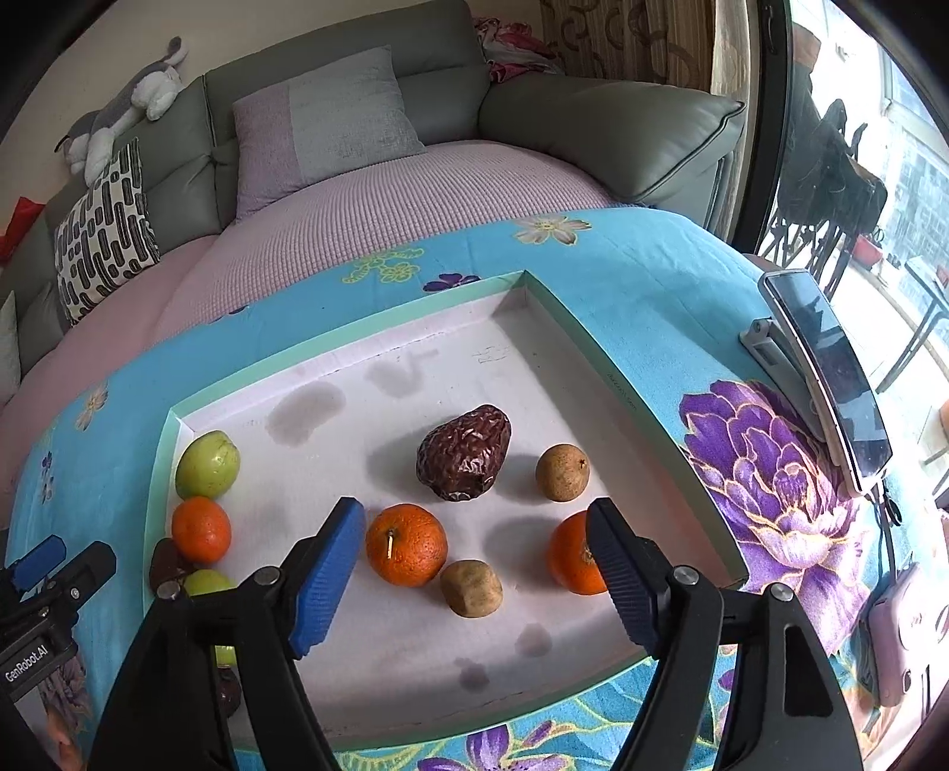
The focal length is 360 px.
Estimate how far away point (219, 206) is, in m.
0.669
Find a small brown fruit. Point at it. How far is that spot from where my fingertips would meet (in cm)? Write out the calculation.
Where the fingertips would meet: at (475, 508), depth ≈ 12.9 cm
Small brown fruit: at (561, 475), depth ≈ 15.3 cm
Ahead = object depth − fingertip depth = 15.3 − 12.9 = 2.4 cm
Right of the fingertips ≈ 3.8 cm
Down from the fingertips ≈ -0.7 cm
Total distance = √(ahead² + right² + down²) = √(2.4² + 3.8² + (-0.7)²) = 4.5 cm
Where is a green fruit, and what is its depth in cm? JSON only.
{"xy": [209, 467], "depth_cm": 16.7}
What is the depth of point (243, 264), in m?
0.400
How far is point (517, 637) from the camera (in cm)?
13.3
